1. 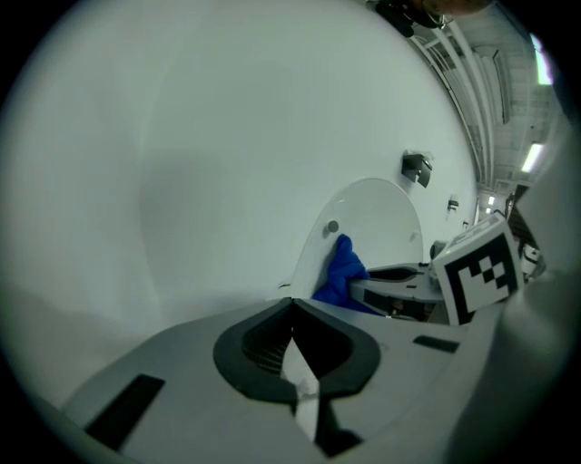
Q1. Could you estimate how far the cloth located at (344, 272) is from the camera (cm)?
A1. About 16.6 centimeters

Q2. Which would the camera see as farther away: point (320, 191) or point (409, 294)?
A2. Point (320, 191)

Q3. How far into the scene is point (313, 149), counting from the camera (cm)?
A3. About 40.8 centimeters

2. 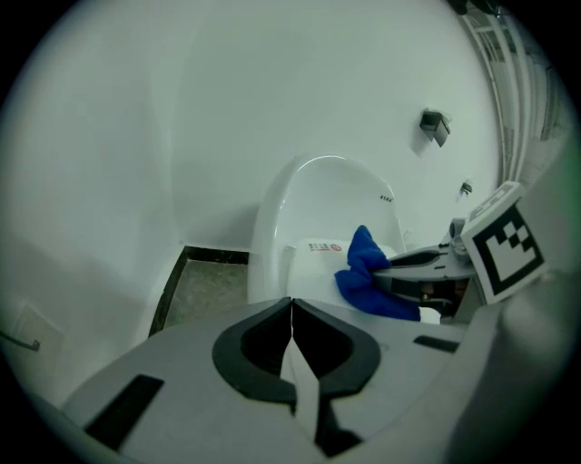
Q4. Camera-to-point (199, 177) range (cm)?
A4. About 44.4 centimeters

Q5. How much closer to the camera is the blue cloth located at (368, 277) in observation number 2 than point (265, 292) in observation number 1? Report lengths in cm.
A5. 35.0 centimeters

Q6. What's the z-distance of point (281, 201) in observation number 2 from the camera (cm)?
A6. About 21.4 centimeters

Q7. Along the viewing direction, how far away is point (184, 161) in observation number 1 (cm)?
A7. About 30.3 centimeters

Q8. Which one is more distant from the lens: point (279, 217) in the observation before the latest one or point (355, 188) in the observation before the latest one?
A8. Point (279, 217) in the observation before the latest one

